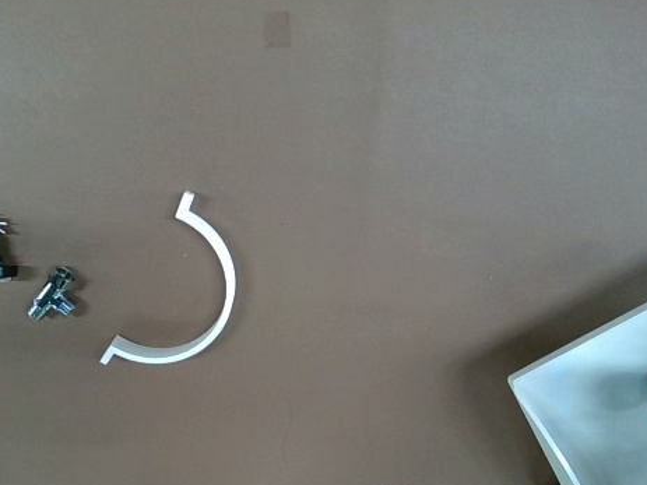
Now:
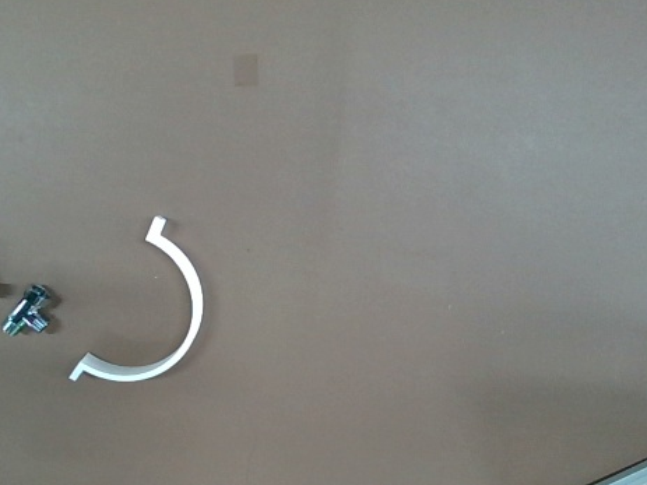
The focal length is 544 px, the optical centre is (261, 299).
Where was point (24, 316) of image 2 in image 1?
[50, 300]
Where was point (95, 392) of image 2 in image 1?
[127, 374]
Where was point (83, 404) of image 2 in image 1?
[114, 387]
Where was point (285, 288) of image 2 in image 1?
[321, 263]
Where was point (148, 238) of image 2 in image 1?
[177, 215]
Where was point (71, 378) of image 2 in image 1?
[102, 361]
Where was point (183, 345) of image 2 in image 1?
[217, 326]
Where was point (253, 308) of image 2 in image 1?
[288, 284]
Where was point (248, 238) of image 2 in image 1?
[281, 211]
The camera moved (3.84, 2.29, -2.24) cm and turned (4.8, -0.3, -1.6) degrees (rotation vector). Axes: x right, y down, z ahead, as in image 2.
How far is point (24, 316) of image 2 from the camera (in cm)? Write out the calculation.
In image 1: (50, 300)
Lens distortion: small
Corrected for the turn = (50, 300) rotated by (-4.8, 0.3, 1.6) degrees = (52, 340)
Disparity in x = 52 - 24 = 28 px
Pixels from centre = 52 - 261 = -209 px
Depth = (focal length × move right - pixels from centre × move ahead) / disparity = (544 × 3.84 - (-209) × (-2.24)) / 28 = (2088.96 - 468.16) / 28 = 1620.8 / 28 = 57.9 cm
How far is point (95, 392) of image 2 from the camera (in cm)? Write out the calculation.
In image 1: (127, 374)
Lens distortion: small
Corrected for the turn = (127, 374) rotated by (-4.8, 0.3, 1.6) degrees = (125, 417)
Disparity in x = 125 - 95 = 30 px
Pixels from centre = 125 - 261 = -136 px
Depth = (focal length × move right - pixels from centre × move ahead) / disparity = (544 × 3.84 - (-136) × (-2.24)) / 30 = (2088.96 - 304.64) / 30 = 1784.32 / 30 = 59.5 cm
